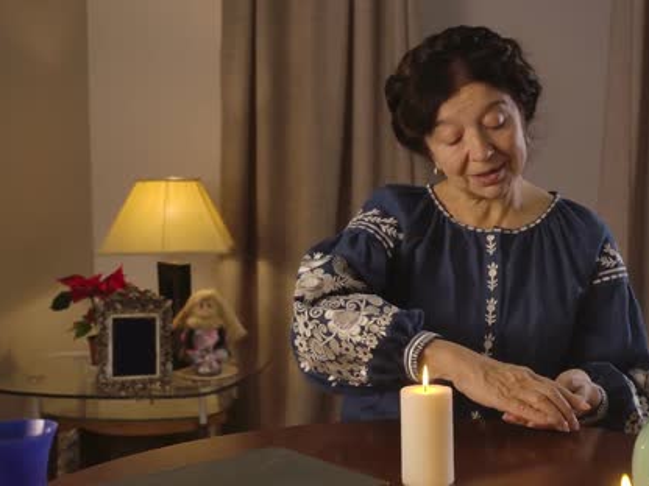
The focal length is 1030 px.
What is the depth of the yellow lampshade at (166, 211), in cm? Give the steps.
Edge pixels: (101, 243), (233, 243)
True span: about 34.3 cm
Span in pixels = 233 - 101 = 132 px
Distance from the camera = focal length * true span / span in pixels = 1030 * 34.3 / 132 = 267.6 cm
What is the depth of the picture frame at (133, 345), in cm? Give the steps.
Edge pixels: (129, 284), (129, 392)
True span: about 26.1 cm
Span in pixels = 392 - 284 = 108 px
Distance from the camera = focal length * true span / span in pixels = 1030 * 26.1 / 108 = 248.9 cm
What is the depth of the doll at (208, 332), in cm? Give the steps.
Edge pixels: (208, 288), (208, 376)
True span: about 22.6 cm
Span in pixels = 376 - 288 = 88 px
Distance from the camera = focal length * true span / span in pixels = 1030 * 22.6 / 88 = 264.5 cm
